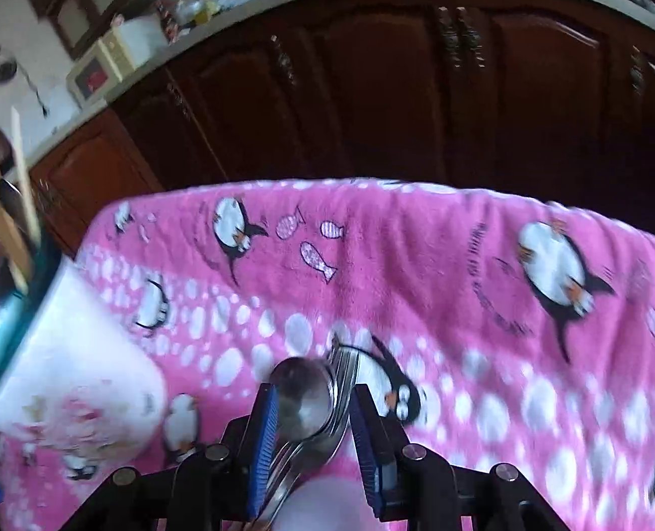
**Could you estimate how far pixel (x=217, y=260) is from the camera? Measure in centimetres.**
20.7 centimetres.

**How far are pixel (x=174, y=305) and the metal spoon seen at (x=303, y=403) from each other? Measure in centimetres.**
14.2 centimetres.

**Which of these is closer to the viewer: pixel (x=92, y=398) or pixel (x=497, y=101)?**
Pixel (x=92, y=398).

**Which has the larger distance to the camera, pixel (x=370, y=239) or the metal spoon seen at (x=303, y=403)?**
Pixel (x=370, y=239).

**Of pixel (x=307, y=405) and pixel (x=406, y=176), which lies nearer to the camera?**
Pixel (x=307, y=405).

